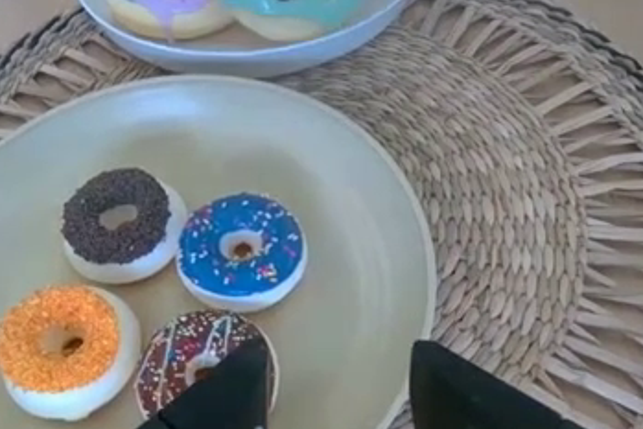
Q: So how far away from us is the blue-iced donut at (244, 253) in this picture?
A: About 22.3 centimeters.
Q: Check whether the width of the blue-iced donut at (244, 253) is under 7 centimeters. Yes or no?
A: Yes.
